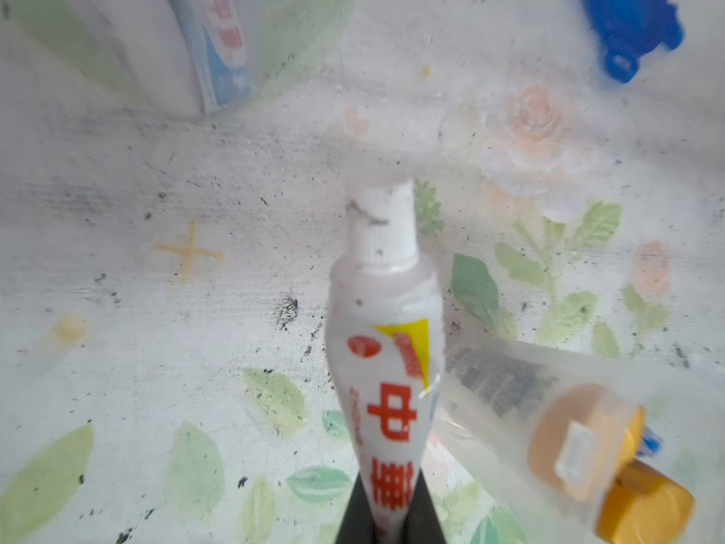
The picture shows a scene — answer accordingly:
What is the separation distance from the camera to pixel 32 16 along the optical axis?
0.195 m

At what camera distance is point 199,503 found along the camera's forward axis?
203mm

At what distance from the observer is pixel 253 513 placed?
0.683 ft

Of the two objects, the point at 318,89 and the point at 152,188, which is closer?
the point at 152,188

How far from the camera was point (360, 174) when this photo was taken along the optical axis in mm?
229

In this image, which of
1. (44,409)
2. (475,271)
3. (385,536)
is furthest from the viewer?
(475,271)

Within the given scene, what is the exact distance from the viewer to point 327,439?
219 millimetres

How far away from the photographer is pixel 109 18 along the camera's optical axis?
127 mm

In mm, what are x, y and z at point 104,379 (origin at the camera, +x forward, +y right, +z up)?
(195, -127, -50)

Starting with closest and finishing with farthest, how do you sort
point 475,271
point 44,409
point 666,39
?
point 44,409, point 475,271, point 666,39

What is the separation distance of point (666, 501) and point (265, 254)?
20.5 centimetres

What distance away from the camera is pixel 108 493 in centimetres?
19.4

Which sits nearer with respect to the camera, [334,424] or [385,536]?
[385,536]

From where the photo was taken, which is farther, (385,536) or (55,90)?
(55,90)

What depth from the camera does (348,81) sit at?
9.04 inches

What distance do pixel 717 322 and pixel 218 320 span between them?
1.303 ft

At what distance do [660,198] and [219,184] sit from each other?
0.332m

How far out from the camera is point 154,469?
0.652 feet

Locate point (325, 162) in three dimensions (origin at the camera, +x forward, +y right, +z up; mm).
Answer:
(225, -21, 61)

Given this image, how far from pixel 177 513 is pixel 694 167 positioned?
1.449ft

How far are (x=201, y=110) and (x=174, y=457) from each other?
170 millimetres

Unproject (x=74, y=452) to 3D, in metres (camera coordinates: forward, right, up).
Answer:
(0.192, -0.138, -0.082)

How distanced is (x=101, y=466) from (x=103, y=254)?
0.098 metres
